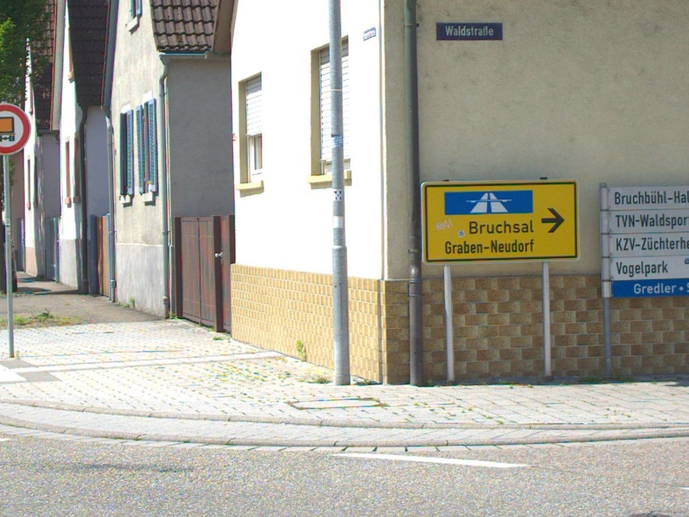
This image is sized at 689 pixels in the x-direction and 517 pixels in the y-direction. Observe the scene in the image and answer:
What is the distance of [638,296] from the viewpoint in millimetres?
17714

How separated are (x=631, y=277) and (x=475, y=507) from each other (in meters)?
7.85

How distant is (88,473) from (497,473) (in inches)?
98.1

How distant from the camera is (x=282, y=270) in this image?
74.5 feet

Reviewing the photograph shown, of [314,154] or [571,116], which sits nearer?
[571,116]

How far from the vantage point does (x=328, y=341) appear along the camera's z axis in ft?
66.9

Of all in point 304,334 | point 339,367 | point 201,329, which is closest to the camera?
point 339,367

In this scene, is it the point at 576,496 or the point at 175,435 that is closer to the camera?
the point at 576,496

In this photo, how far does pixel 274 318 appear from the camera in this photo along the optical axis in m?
23.5

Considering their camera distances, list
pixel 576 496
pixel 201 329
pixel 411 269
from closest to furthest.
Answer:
pixel 576 496 < pixel 411 269 < pixel 201 329

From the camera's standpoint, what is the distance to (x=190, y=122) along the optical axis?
30807 mm

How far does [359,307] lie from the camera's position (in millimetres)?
17518

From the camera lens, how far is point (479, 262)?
17.3m

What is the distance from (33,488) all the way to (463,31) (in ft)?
24.0

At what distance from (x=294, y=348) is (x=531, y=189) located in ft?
17.7

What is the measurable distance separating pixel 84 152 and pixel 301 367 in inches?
1156

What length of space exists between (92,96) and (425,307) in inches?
1189

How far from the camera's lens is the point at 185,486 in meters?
11.5

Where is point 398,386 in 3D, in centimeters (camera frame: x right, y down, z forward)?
(47, 111, 1747)

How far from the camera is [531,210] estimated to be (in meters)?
17.4

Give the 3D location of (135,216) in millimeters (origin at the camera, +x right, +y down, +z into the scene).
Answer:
(-3969, -793, 37949)

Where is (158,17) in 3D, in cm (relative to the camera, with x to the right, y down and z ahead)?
(-313, -403, 3365)

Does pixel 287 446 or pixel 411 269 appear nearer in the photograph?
pixel 287 446
